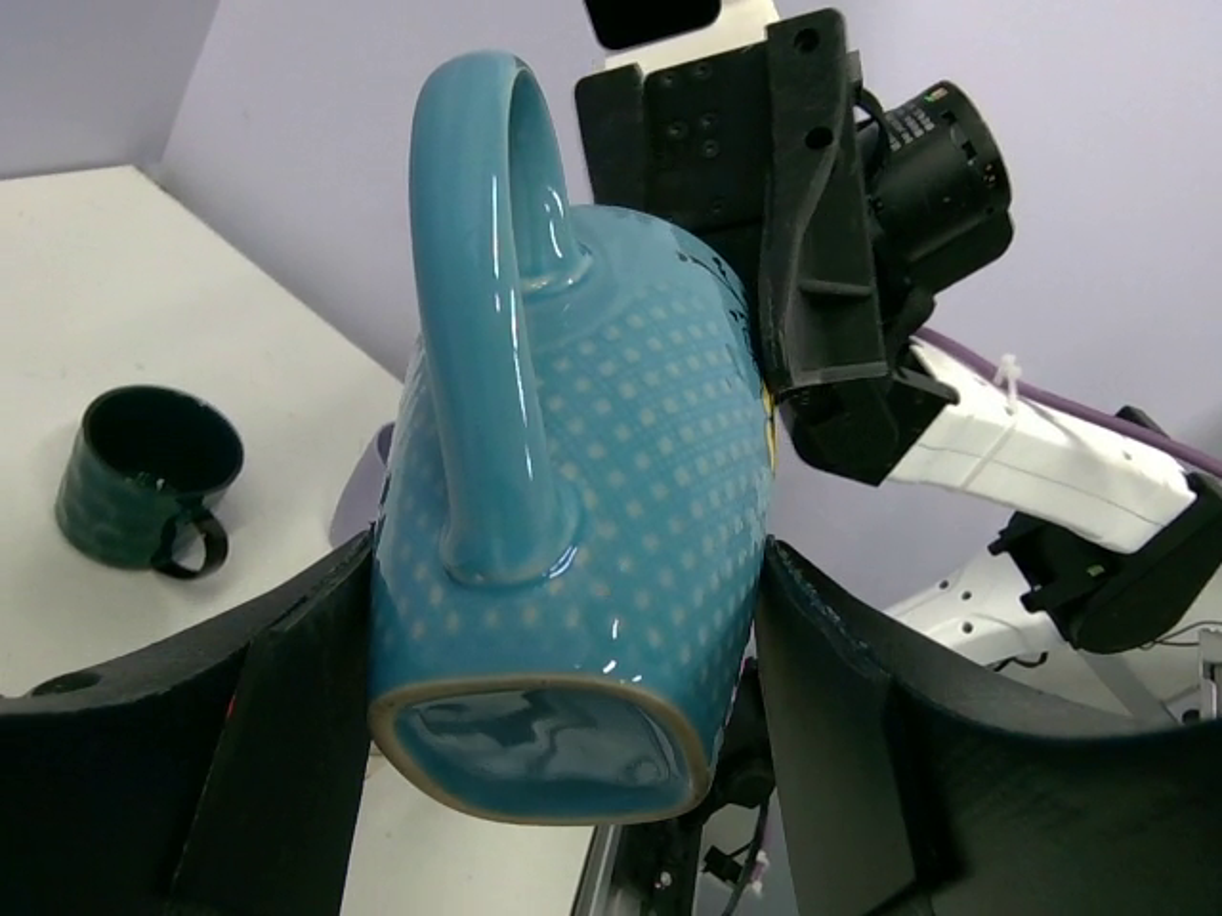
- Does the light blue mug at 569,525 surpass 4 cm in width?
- Yep
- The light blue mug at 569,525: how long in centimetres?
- About 11.7 cm
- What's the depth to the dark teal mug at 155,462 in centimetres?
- About 49.6 cm
